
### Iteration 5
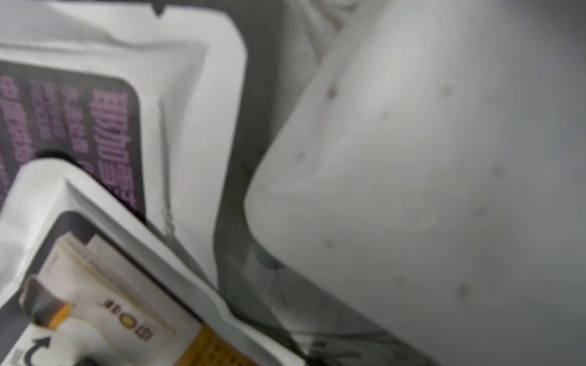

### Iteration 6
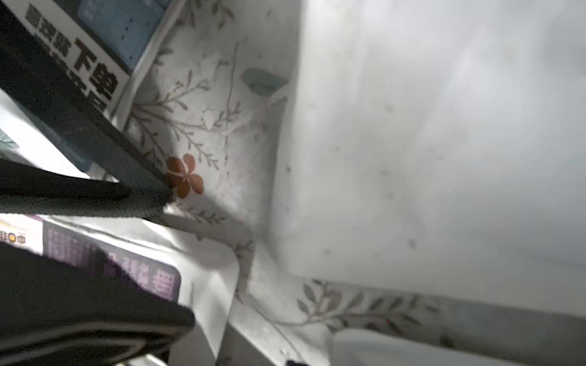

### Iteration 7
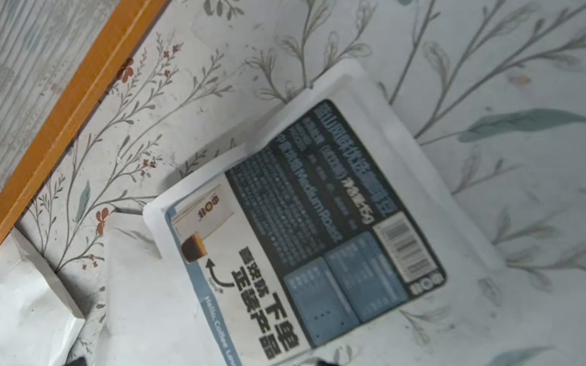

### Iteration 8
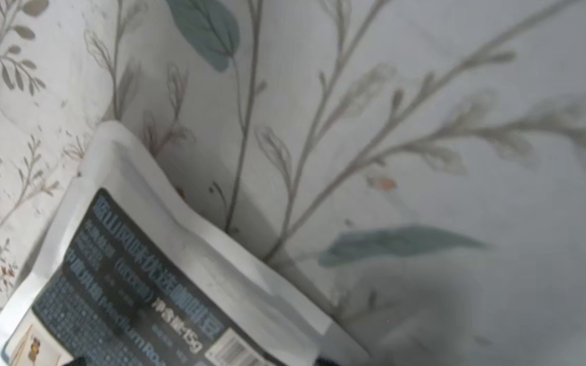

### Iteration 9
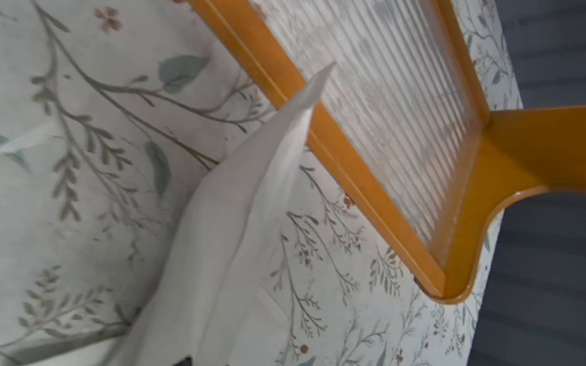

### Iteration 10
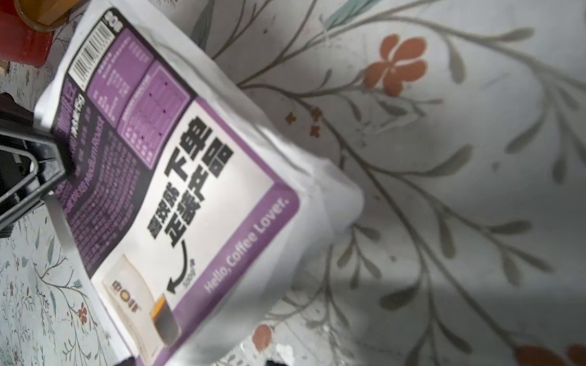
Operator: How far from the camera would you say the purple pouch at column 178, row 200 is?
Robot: 9.3 cm
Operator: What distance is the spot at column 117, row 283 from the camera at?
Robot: 10.6 cm
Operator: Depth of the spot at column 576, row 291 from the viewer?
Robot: 8.4 cm
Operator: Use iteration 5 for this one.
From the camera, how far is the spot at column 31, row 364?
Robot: 8.0 cm
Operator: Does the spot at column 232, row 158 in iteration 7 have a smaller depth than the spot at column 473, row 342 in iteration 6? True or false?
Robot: False
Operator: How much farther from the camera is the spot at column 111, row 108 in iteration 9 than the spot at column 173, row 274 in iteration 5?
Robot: 5.0 cm
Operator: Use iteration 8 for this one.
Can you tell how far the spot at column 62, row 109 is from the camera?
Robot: 11.0 cm
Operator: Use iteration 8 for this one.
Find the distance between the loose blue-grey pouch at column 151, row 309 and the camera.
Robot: 10.3 cm
